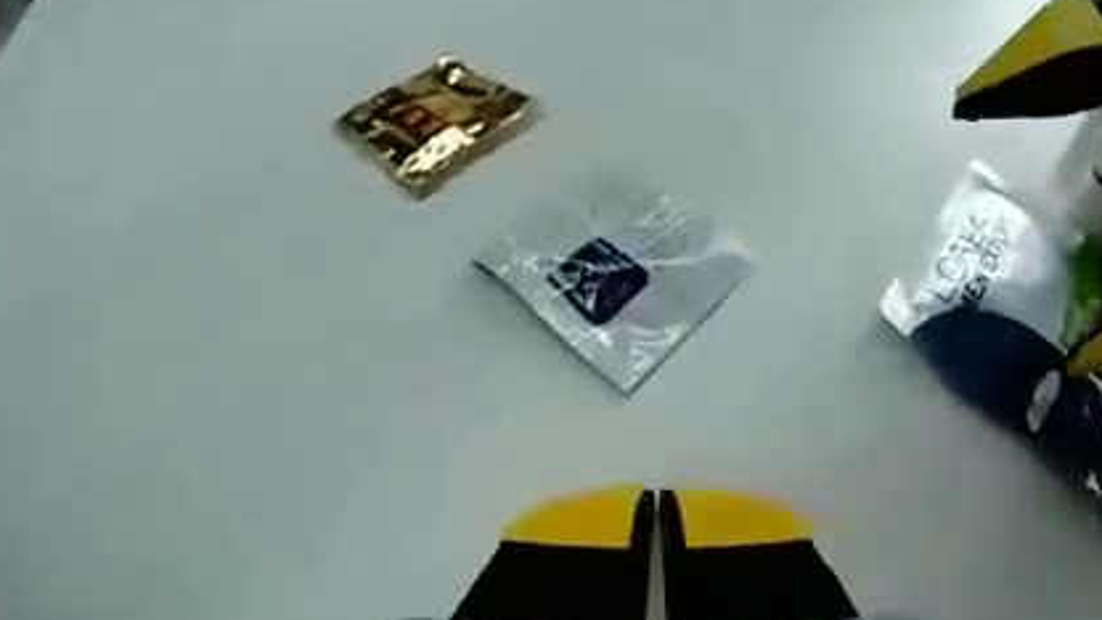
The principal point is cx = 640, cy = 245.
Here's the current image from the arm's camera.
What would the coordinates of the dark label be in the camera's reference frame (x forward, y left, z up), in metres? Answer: (0.165, 0.006, -0.011)
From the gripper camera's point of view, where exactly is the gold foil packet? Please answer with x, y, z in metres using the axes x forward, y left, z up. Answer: (0.204, 0.078, 0.044)
